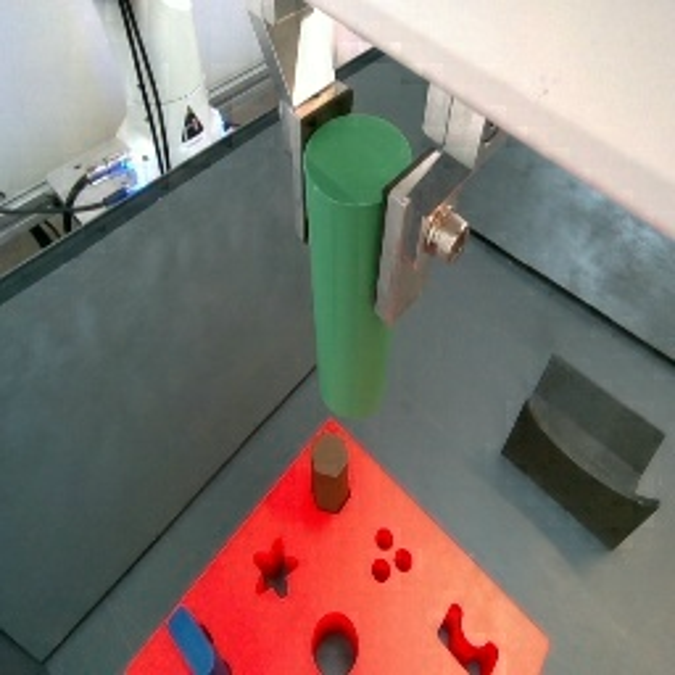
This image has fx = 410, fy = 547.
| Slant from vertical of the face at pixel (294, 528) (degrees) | 89 |
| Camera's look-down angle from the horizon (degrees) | 49 |
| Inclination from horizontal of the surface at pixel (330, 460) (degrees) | 2 |
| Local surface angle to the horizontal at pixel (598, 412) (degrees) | 50 |
